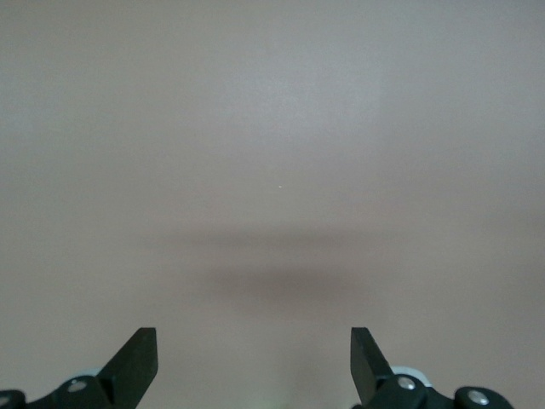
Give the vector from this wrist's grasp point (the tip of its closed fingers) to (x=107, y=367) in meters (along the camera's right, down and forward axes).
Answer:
(-0.050, -0.005, -0.046)

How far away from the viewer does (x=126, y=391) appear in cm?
12.0

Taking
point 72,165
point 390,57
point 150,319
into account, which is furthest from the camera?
point 150,319

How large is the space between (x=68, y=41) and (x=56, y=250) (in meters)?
0.375

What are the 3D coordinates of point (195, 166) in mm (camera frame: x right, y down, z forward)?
(-141, -74, 585)

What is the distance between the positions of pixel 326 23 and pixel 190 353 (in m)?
0.649

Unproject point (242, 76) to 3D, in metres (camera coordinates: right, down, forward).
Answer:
(-0.056, -0.224, 0.558)

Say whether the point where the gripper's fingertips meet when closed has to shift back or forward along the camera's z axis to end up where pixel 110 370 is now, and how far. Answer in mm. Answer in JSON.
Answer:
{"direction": "back", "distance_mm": 49}

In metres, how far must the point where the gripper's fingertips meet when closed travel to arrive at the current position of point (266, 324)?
0.493

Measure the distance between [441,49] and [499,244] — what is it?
1.172 feet

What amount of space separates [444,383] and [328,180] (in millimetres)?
462

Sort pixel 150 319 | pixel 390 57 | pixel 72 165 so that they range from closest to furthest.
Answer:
pixel 390 57 → pixel 72 165 → pixel 150 319

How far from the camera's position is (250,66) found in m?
0.555

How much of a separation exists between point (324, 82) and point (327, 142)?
0.331ft

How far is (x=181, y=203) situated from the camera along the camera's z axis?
597 mm

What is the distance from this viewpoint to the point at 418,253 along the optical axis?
59.9 centimetres

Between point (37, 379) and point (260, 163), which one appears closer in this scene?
point (260, 163)

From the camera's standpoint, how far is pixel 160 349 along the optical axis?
646 millimetres

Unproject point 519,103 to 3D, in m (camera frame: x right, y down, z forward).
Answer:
(0.411, -0.177, 0.552)

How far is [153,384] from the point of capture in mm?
659

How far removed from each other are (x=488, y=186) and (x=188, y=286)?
0.572 m

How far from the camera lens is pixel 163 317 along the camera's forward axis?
63.4 cm

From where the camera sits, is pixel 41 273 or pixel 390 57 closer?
pixel 390 57

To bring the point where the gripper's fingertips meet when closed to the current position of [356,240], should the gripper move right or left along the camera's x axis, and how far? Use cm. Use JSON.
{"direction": "right", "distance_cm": 15.8}

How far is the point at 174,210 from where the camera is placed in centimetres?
59.9

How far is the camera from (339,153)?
575mm

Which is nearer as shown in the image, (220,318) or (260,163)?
(260,163)
